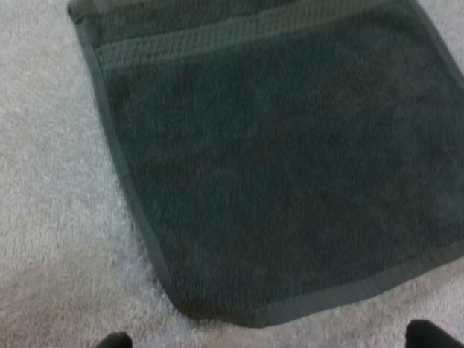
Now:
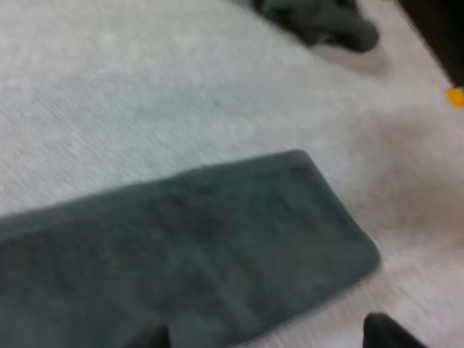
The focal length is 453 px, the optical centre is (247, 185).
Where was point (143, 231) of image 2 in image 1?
[223, 90]
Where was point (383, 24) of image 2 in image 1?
out of view
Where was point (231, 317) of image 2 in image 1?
[310, 160]
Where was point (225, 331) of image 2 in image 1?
[305, 172]
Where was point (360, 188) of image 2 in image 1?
[459, 19]
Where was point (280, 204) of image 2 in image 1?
[361, 49]
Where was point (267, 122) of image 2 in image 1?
out of view
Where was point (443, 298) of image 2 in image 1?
out of view
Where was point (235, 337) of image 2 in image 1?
[315, 176]
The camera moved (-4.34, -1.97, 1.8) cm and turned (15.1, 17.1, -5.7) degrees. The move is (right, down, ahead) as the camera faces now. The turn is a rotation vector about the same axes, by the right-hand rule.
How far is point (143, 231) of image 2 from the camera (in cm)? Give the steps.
In image 1: (223, 90)
Lens distortion: small
Corrected for the turn = (223, 90) rotated by (-15.1, -17.1, 5.7) degrees = (87, 200)
Disparity in x = 87 - 143 = -56 px
Pixels from centre = 87 - 247 = -160 px
Depth = (focal length * move right - pixels from centre * move ahead) / disparity = (453 * (-4.34) - (-160) * 1.8) / (-56) = (-1966.02 - (-288)) / (-56) = -1678.02 / (-56) = 30.0 cm
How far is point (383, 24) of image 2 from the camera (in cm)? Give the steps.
In image 1: out of view, so can't triangulate
Depth by eye: about 58.4 cm
